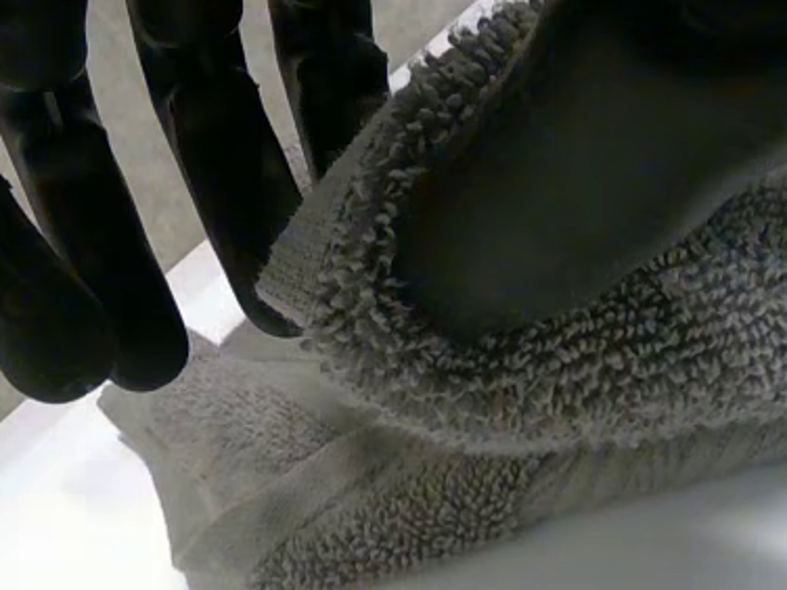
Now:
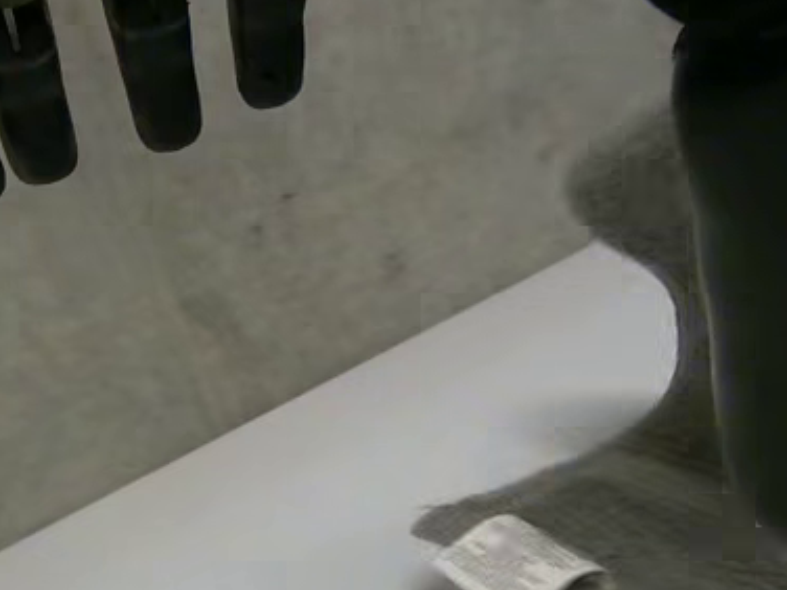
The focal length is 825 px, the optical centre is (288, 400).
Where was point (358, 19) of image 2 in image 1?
out of view
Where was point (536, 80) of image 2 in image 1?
out of view
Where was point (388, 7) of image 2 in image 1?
out of view
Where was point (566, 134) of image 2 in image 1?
out of view
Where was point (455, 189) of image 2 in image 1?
out of view
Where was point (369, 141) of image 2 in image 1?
out of view
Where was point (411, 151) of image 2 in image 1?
out of view
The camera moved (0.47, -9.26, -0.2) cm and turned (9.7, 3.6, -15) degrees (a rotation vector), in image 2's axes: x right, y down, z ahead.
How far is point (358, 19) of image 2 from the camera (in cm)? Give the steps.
Match in image 1: out of view, so can't triangulate
Depth ≈ 72.6 cm
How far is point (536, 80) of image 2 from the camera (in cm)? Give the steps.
Match in image 1: out of view, so can't triangulate
Depth ≈ 80.3 cm
